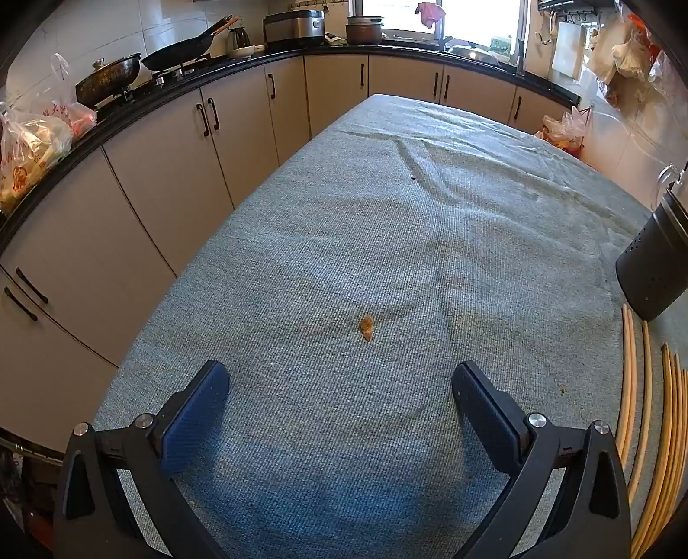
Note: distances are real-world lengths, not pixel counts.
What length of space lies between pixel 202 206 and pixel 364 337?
93.5 centimetres

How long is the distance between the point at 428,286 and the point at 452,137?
9.32 inches

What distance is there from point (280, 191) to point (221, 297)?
9.7cm

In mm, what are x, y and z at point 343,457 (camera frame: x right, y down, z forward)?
(0, 68, 86)

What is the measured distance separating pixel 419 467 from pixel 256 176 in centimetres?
122.9

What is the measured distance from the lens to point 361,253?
0.492 feet

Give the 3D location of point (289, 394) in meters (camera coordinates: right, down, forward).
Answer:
(-0.023, 0.048, 0.102)

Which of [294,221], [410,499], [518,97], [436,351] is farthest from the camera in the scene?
[518,97]

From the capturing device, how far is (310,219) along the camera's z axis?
168 mm

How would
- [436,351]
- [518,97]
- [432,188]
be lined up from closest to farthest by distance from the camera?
1. [436,351]
2. [432,188]
3. [518,97]

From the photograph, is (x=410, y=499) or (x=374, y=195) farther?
(x=374, y=195)

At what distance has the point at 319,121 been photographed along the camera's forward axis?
1.34m

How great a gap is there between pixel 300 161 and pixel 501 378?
0.723 feet

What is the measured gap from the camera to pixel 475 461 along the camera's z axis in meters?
0.08

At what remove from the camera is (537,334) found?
0.12 meters

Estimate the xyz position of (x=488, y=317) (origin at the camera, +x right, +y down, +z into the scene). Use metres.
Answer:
(0.076, 0.019, 0.124)

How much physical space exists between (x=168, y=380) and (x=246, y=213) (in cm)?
12.0

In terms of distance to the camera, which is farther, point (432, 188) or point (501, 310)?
point (432, 188)

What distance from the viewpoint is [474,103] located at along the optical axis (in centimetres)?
95.8

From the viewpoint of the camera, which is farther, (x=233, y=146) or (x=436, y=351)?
(x=233, y=146)

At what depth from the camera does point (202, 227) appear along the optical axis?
2.873 ft

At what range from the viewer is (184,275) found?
13.9 centimetres

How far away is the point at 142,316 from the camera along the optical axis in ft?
2.24
